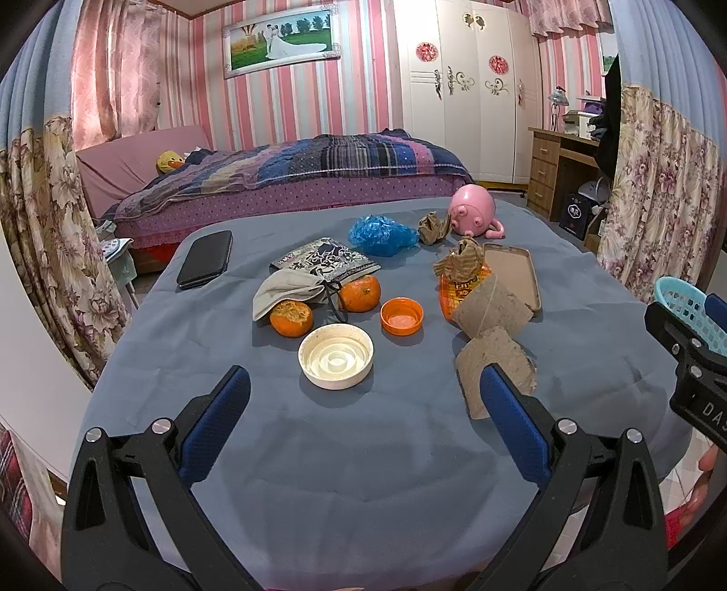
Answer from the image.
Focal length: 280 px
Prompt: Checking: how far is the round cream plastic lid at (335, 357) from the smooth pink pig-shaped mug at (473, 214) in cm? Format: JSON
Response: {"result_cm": 31}

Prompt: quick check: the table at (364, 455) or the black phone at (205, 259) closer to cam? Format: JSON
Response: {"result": "table"}

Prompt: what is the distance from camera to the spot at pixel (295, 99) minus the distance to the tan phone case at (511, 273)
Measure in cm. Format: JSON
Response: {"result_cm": 222}

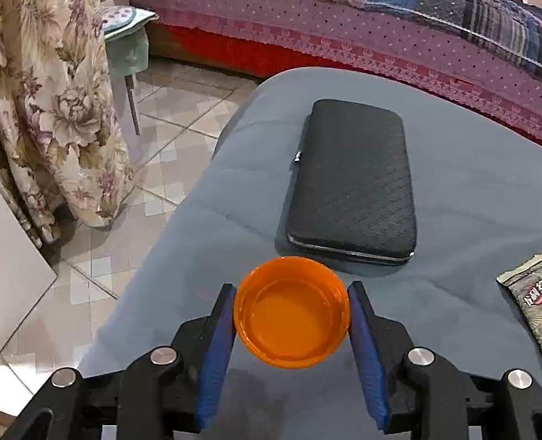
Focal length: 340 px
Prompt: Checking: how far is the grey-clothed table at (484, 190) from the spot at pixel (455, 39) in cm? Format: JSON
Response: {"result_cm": 88}

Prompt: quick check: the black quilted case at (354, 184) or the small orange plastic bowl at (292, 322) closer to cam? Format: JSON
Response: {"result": "small orange plastic bowl"}

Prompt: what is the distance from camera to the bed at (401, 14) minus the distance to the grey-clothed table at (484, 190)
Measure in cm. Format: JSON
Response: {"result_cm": 61}

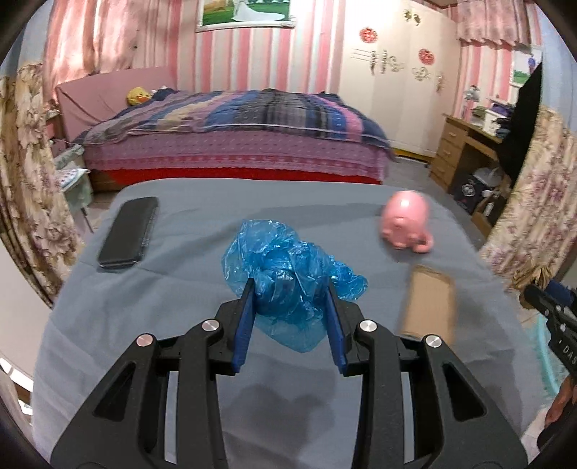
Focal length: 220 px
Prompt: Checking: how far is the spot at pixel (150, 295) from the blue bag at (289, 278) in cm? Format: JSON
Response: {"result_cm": 20}

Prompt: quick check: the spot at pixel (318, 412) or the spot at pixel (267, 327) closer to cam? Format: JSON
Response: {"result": "spot at pixel (267, 327)"}

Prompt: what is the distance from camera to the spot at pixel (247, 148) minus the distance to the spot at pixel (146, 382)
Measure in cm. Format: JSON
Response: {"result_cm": 107}

